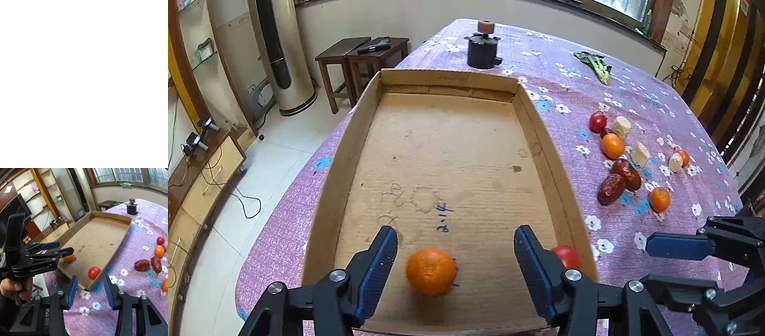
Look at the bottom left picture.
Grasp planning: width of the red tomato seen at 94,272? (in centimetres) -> 3.3 centimetres
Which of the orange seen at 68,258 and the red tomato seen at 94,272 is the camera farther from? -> the orange
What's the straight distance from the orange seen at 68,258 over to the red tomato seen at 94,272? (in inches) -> 3.8 inches
